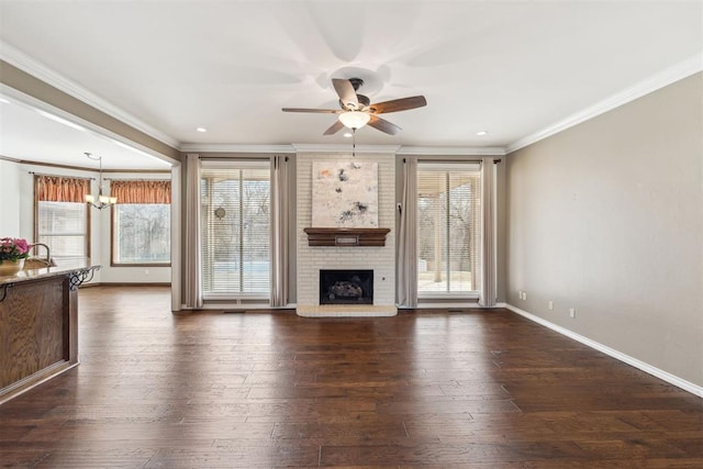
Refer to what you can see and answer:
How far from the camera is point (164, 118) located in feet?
13.3

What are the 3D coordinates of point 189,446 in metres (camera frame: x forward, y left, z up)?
(2.01, 1.03, -1.34)

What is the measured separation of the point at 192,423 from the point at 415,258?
4.03 meters

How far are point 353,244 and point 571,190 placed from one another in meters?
3.14

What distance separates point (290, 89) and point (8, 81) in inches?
87.4

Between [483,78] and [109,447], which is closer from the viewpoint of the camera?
[109,447]

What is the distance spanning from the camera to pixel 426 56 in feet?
8.43

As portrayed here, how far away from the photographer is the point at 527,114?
394 centimetres

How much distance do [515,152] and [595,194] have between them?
189cm

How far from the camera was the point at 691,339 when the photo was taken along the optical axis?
2.69m

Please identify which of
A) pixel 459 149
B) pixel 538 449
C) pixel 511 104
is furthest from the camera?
pixel 459 149

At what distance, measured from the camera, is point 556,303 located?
171 inches

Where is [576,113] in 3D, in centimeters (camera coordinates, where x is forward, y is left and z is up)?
(385, -272, 146)

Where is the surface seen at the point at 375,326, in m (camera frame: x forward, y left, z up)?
(4.54, -0.34, -1.32)

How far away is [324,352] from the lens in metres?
3.56

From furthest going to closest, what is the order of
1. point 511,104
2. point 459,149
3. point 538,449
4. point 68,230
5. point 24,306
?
point 68,230 → point 459,149 → point 511,104 → point 24,306 → point 538,449

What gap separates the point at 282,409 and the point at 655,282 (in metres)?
3.53

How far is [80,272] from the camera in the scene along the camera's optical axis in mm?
3223

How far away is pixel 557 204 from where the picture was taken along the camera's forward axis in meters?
4.32

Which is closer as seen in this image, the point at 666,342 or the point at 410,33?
the point at 410,33

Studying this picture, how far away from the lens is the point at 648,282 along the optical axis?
3045mm

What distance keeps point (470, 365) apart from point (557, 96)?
2.96 meters

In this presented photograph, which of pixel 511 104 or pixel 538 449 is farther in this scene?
pixel 511 104
